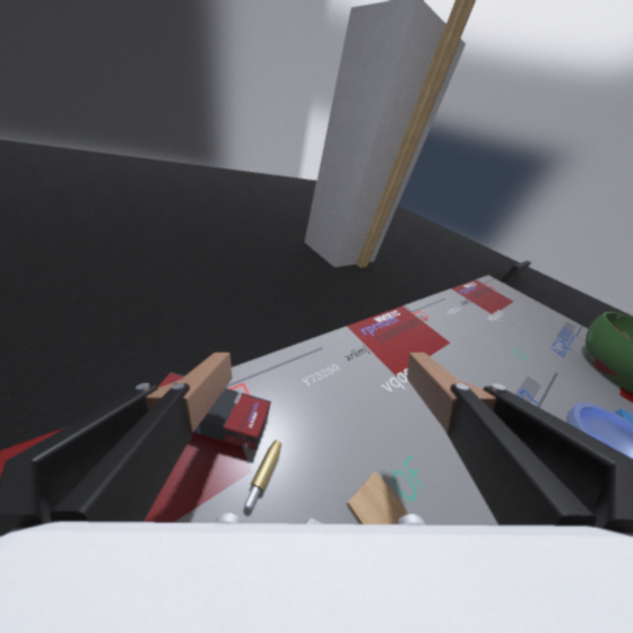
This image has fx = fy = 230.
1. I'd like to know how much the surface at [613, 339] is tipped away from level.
84°
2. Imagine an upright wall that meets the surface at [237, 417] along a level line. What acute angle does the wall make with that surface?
90°
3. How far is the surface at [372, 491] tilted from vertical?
90°
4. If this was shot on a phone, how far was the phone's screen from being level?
51°
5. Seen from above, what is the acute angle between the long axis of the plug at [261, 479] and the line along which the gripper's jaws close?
71°
